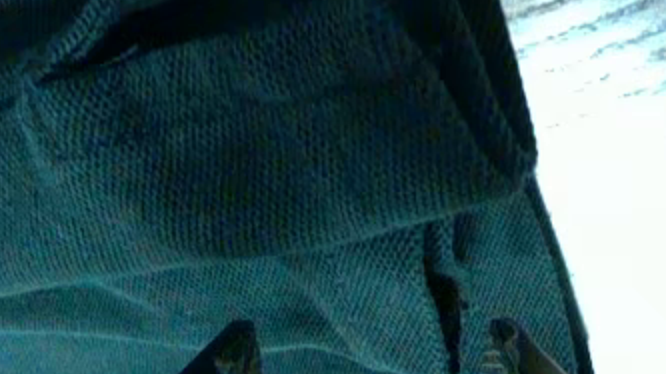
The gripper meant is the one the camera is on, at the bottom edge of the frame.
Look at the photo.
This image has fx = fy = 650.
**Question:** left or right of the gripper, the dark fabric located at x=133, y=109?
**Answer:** Left.

